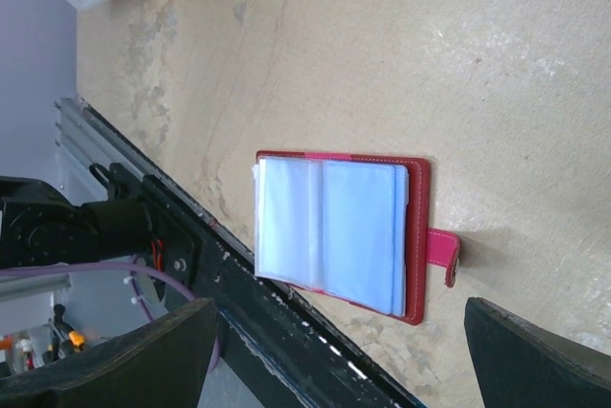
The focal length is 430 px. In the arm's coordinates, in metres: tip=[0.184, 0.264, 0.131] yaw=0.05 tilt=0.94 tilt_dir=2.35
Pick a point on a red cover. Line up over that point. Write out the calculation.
Red cover: pixel (418, 165)
Spot straight below the gripper: (485, 256)
Gap right in the image ≈ -0.040 m
Gap up in the image ≈ 0.050 m
Image right, in the arm's axes = (cos(yaw), sin(yaw)) = (cos(0.05), sin(0.05)) = (0.999, 0.050)
Image up, in the arm's axes = (-sin(yaw), cos(yaw)) = (-0.050, 0.999)
Move = gap right · image right + gap up · image up = -0.040 · (0.999, 0.050) + 0.050 · (-0.050, 0.999) = (-0.042, 0.048) m
Target = tip + move = (0.184, 0.264) + (-0.042, 0.048) = (0.142, 0.312) m
Distance to move = √((-0.042)² + 0.048²) = 0.064 m
Already lined up (within 0.02 m)? 0.064 ≥ 0.02, so no
